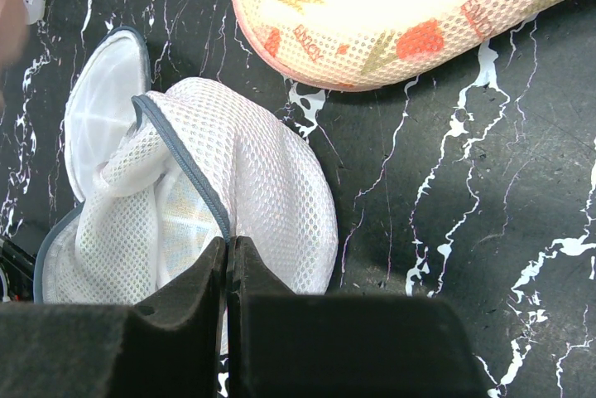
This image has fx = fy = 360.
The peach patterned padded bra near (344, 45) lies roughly 12cm from the fingertips.
